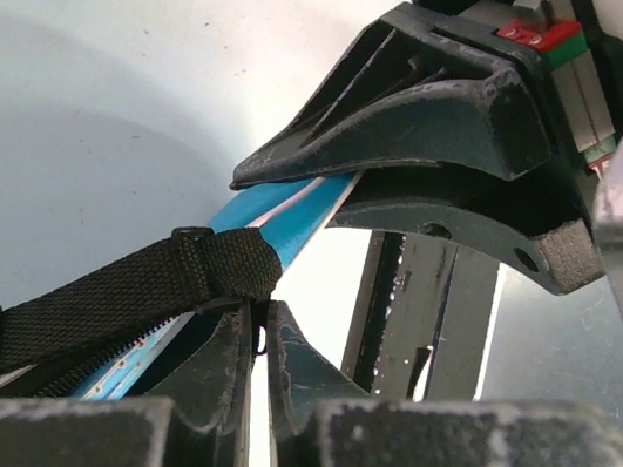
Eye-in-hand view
Between the spot at column 621, row 352 and the spot at column 476, row 275, the one lying at greater depth is the spot at column 621, row 352.
The real-world distance between the spot at column 621, row 73 and the spot at column 189, row 394 is approximately 97 mm.
distance from the spot at column 306, row 278 to the spot at column 621, row 352 is roughly 420 mm
